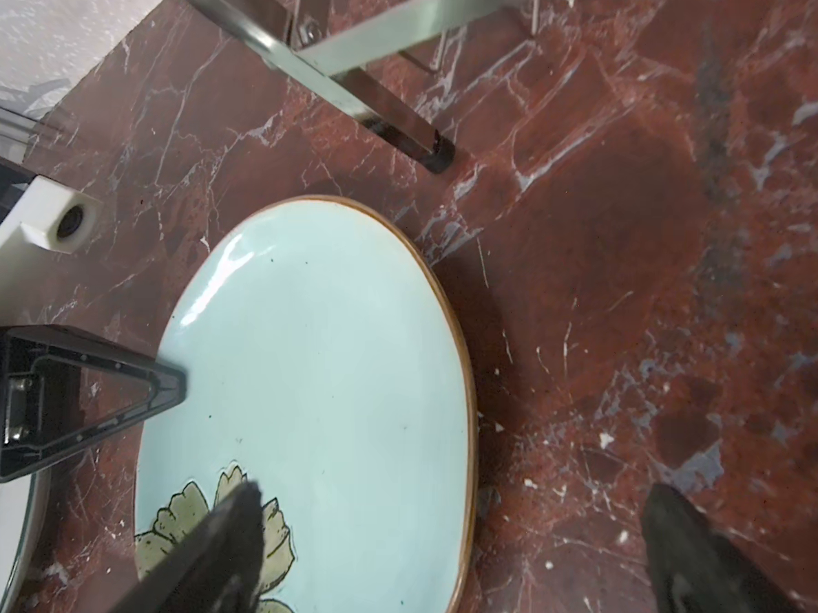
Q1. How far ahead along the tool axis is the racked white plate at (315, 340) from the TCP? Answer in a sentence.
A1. To be level with the racked white plate at (315, 340), the gripper must still advance 11.4cm.

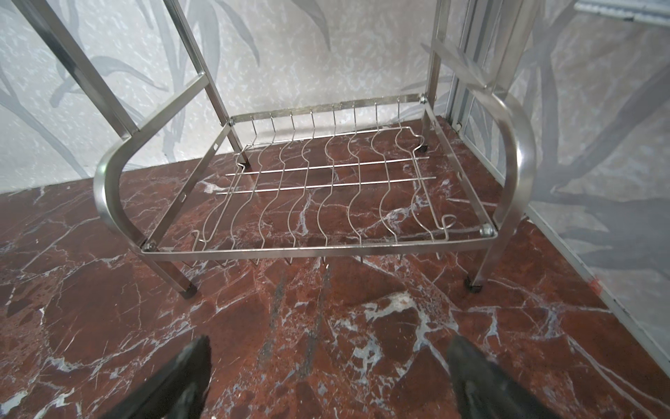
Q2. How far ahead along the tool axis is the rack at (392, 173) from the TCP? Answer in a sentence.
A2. To be level with the rack at (392, 173), the gripper must still advance 28.8cm.

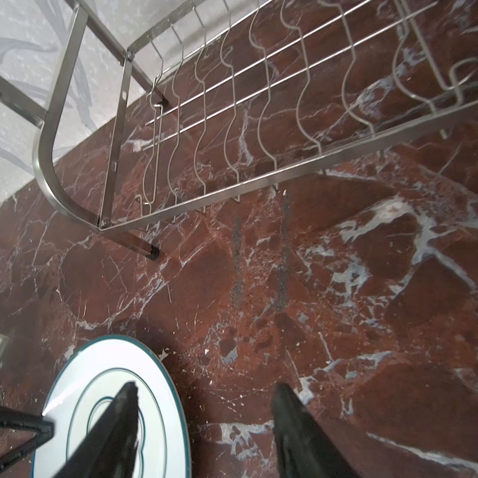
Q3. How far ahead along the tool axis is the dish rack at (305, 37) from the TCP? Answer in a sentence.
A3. To be level with the dish rack at (305, 37), the gripper must still advance 31.0cm.

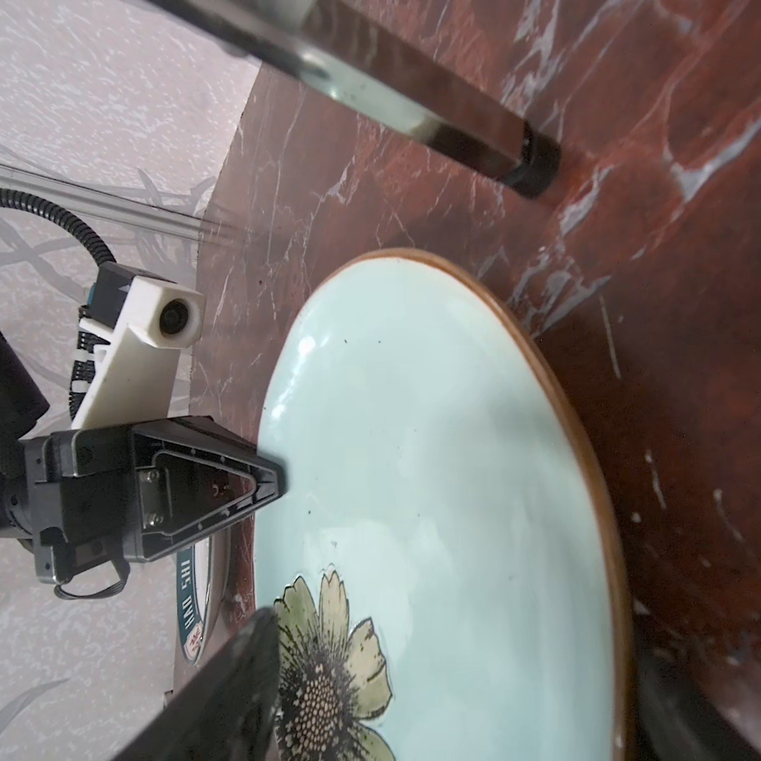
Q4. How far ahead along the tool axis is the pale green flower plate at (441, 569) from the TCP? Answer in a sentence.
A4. To be level with the pale green flower plate at (441, 569), the gripper must still advance 3.6cm.

